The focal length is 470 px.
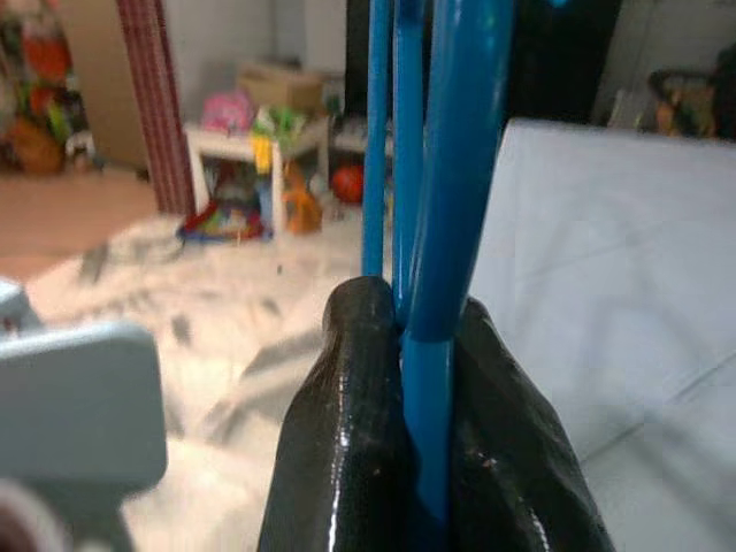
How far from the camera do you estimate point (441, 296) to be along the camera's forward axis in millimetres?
62

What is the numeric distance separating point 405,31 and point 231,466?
3.495ft

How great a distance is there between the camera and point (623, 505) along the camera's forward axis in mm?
166

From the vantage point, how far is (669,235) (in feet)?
1.25

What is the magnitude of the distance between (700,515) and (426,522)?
16.0cm

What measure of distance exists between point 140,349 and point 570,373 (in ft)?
1.25

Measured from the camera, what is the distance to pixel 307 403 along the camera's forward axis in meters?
0.07

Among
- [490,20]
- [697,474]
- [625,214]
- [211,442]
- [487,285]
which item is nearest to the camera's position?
[490,20]

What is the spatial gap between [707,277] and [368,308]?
33.2cm

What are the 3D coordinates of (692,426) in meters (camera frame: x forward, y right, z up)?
(0.201, 0.137, -0.065)

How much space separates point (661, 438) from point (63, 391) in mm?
453

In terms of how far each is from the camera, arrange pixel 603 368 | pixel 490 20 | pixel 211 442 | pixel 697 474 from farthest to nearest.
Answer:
pixel 211 442 > pixel 603 368 > pixel 697 474 > pixel 490 20

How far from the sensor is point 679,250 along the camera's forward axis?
358 millimetres

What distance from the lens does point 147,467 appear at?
0.47 metres

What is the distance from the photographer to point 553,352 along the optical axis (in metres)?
0.24

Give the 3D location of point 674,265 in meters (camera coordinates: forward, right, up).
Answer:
(0.336, 0.215, 0.006)

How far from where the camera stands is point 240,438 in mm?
1079

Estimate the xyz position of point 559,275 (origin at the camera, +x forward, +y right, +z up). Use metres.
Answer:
(0.313, 0.124, -0.001)

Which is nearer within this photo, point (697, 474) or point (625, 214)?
point (697, 474)

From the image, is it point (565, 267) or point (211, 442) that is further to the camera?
point (211, 442)

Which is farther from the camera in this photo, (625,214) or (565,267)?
(625,214)

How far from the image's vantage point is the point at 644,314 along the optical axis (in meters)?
0.28

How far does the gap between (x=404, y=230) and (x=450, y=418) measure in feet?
0.13
